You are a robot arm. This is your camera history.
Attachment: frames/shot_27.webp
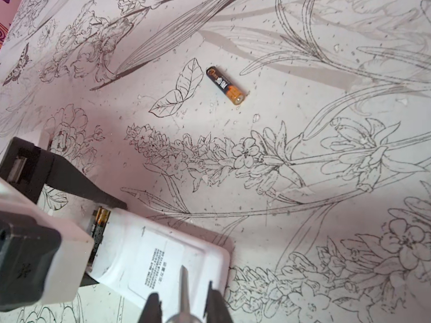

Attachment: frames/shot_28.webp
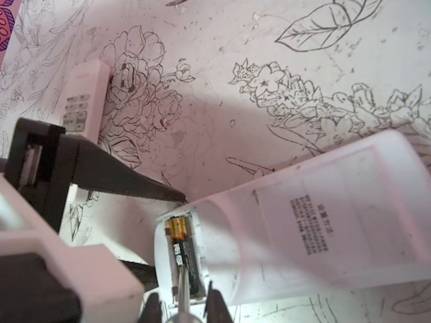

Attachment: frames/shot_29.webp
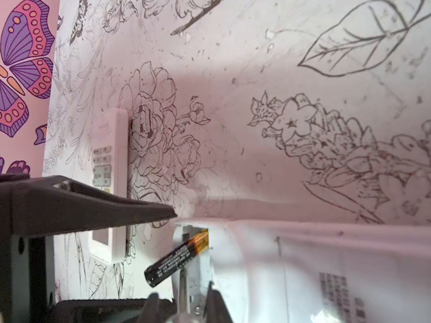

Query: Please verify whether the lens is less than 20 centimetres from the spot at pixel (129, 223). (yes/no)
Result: yes
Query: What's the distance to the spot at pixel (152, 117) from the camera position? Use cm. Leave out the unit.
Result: 22.5
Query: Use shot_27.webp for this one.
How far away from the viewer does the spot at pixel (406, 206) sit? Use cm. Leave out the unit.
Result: 15.8
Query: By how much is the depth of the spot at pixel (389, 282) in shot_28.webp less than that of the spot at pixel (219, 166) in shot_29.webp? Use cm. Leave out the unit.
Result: 4.9
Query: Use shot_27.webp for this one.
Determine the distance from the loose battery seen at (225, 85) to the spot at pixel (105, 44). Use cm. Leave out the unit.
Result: 21.7
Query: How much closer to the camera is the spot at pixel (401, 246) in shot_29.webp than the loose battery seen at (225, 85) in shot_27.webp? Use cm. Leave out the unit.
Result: 12.9
